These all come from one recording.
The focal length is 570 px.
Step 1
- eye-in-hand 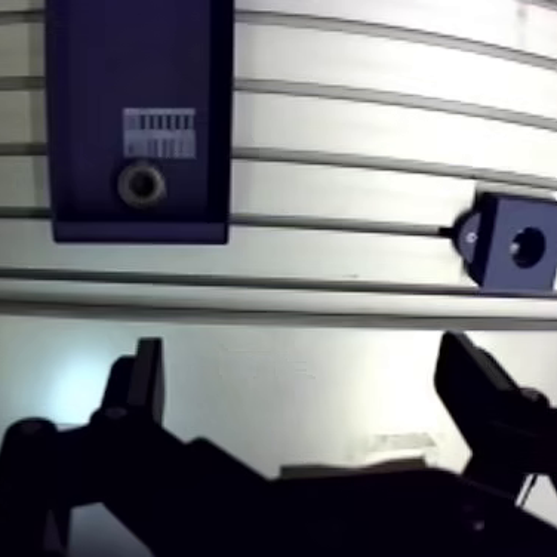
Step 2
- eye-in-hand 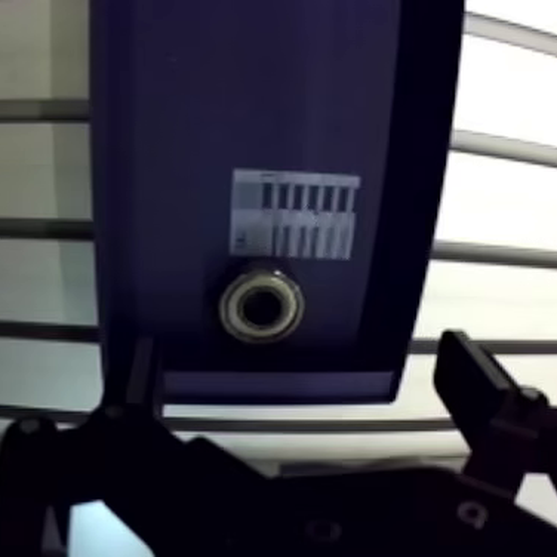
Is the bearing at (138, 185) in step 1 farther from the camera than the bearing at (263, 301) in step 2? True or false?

true

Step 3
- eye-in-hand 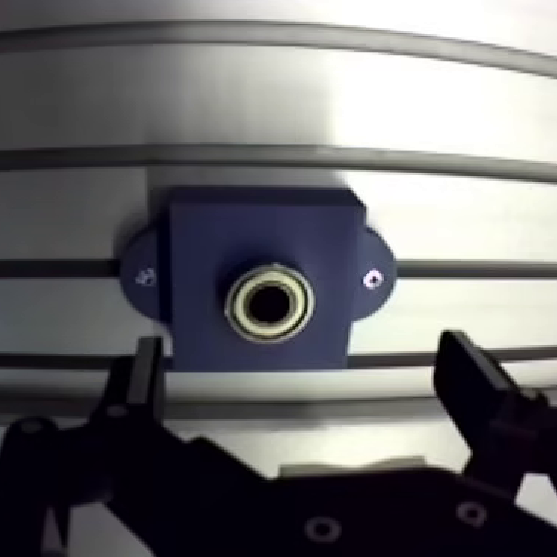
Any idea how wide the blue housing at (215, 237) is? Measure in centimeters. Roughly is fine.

about 8 centimeters

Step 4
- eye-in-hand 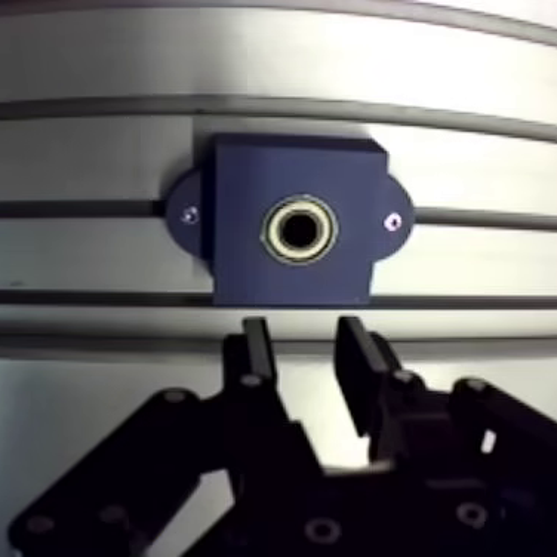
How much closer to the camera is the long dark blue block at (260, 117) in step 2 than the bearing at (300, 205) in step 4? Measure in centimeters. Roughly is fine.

4 centimeters

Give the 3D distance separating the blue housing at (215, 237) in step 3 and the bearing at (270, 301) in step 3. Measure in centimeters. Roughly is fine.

about 3 centimeters

